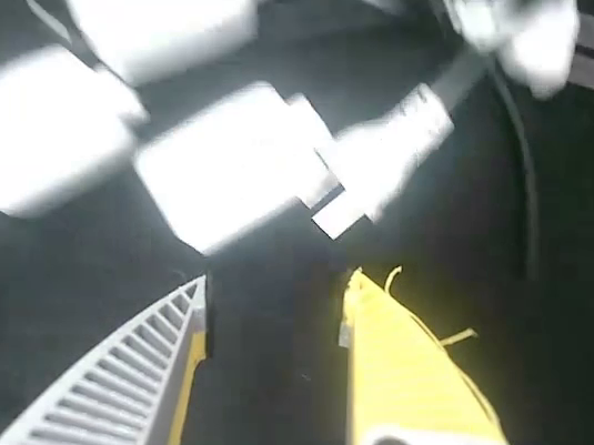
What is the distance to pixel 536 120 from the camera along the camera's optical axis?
0.569 ft

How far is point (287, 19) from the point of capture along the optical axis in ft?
0.545

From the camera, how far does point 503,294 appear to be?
175 mm

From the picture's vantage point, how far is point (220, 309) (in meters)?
0.171

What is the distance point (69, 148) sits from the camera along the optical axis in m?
0.148

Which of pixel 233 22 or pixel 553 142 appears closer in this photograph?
pixel 233 22

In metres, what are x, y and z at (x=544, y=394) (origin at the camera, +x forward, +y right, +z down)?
(0.176, 0.083, 0.058)

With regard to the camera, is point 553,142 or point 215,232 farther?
point 553,142

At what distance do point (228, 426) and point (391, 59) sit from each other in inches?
5.33

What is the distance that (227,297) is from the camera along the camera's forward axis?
0.171m

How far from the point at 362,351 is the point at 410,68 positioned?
0.350 ft

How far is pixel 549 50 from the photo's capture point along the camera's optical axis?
0.522 feet

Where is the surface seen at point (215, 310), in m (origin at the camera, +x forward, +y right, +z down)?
(0.171, -0.028, 0.030)

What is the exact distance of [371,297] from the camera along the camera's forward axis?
11.8 centimetres

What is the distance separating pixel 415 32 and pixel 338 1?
0.028 meters

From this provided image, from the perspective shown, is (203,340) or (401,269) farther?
(401,269)

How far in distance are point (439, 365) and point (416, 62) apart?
0.110 m

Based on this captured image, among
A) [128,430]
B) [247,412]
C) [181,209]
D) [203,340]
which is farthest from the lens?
[247,412]

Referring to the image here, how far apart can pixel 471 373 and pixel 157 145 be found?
5.13 inches

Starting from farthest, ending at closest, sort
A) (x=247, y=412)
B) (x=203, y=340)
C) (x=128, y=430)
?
(x=247, y=412) → (x=203, y=340) → (x=128, y=430)

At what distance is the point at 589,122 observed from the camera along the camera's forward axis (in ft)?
0.571

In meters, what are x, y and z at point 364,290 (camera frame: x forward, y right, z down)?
(0.121, 0.016, 0.016)

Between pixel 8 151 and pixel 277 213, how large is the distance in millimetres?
85
